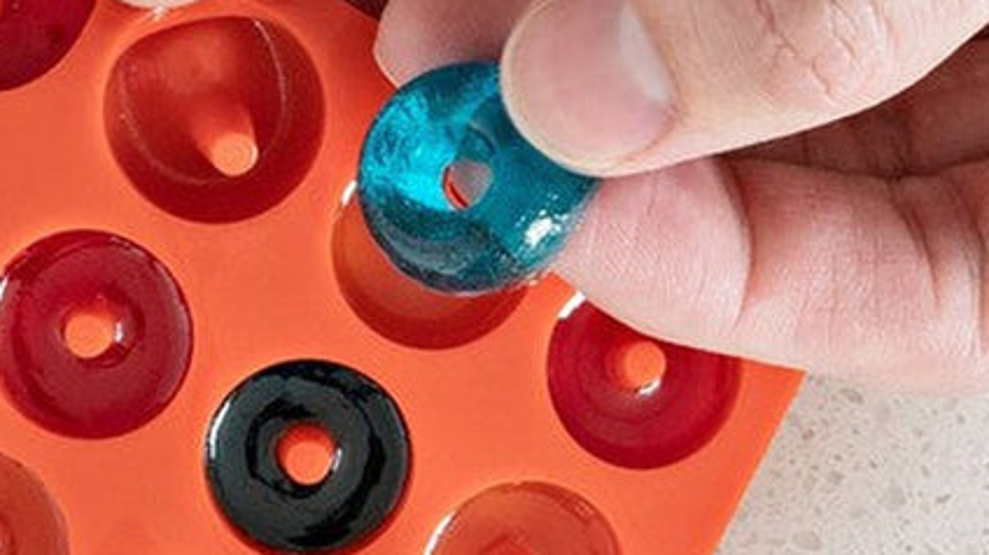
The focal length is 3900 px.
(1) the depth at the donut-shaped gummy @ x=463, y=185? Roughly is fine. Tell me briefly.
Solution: Close to 13 in.
